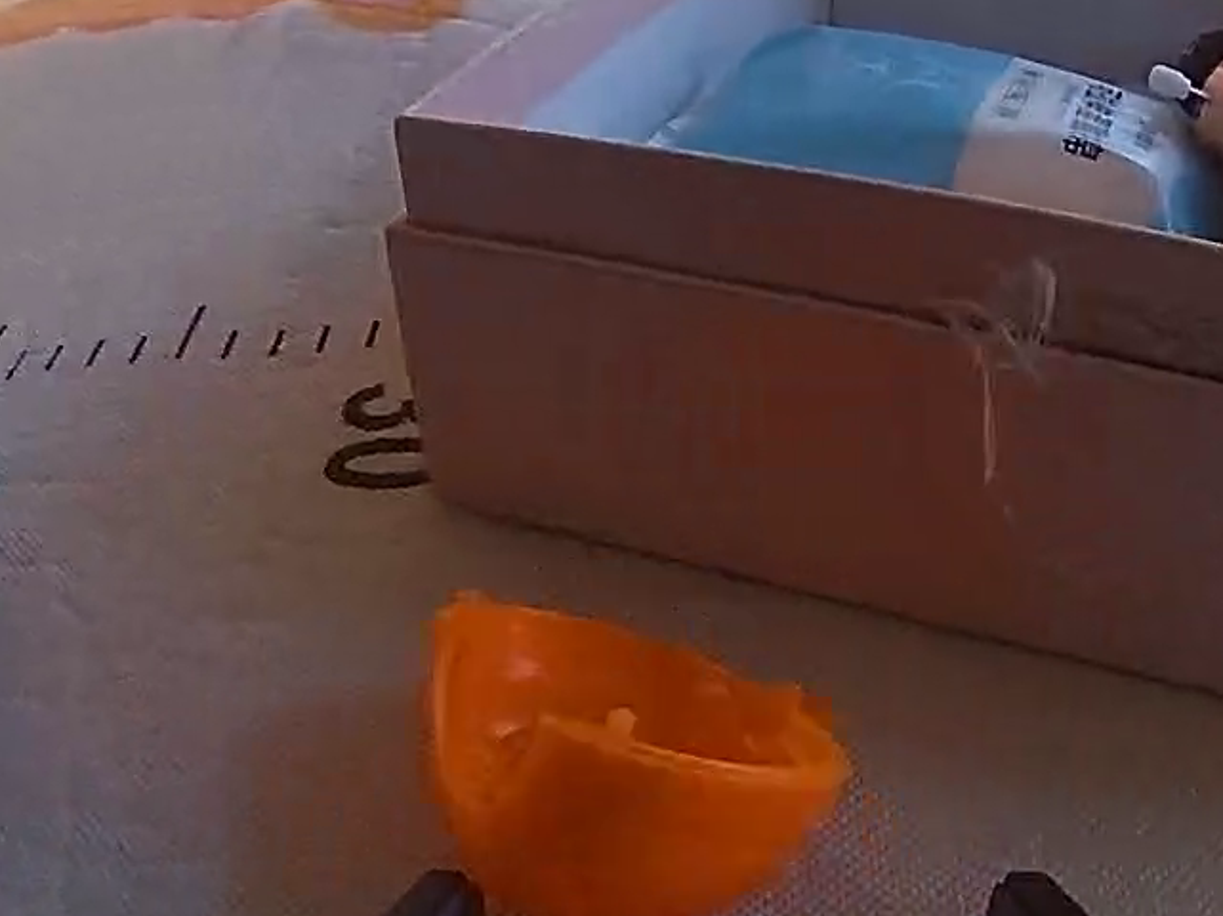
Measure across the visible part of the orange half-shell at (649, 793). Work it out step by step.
Actual size ~ 4.1 cm
Edges: (424, 744), (815, 829)
Size in pixels = sqrt((815 - 424)**2 + (829 - 744)**2) = 400 px
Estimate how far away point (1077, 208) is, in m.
0.223
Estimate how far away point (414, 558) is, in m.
0.224
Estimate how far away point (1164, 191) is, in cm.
22.6
